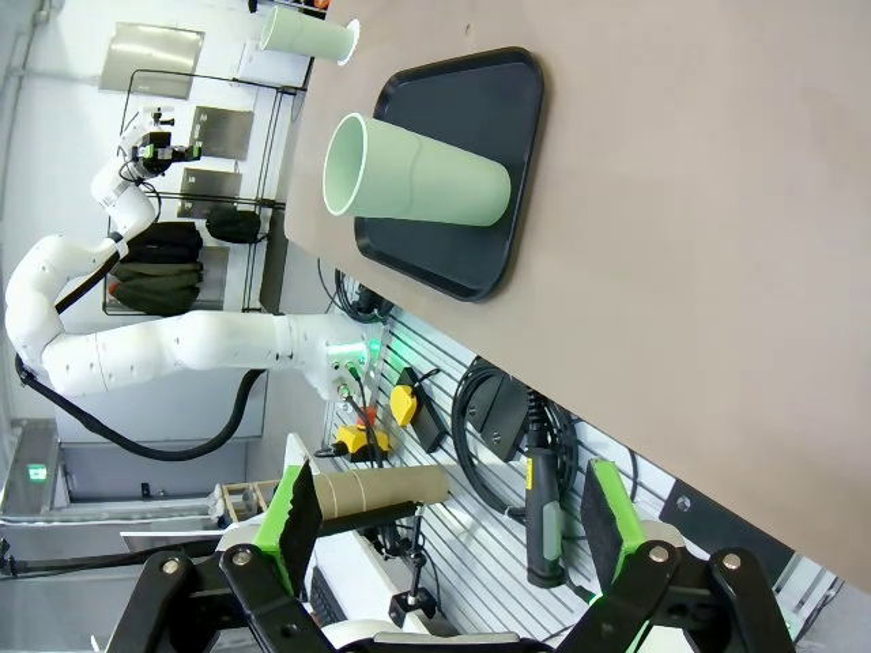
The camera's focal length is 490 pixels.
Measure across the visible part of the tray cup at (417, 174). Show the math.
Actual span ≈ 7.6 cm
Edge pixels: (413, 221), (421, 134)
Span in pixels = √((421 - 413)² + (221 - 134)²) = 87 px
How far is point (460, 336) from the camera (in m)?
0.521
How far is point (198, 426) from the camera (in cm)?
421.1
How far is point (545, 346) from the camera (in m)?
0.422
